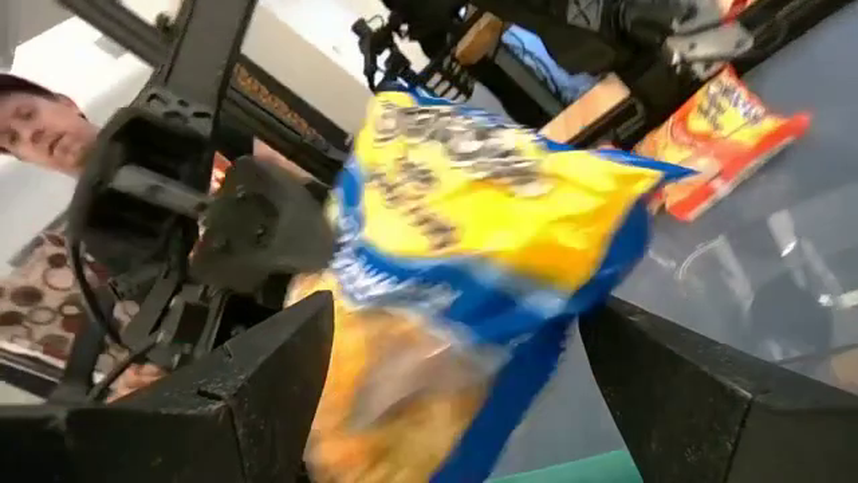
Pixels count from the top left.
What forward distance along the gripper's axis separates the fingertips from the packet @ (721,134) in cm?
27.3cm.

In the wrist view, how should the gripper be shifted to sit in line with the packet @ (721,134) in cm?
Right: 23.6cm, then up: 1.0cm.

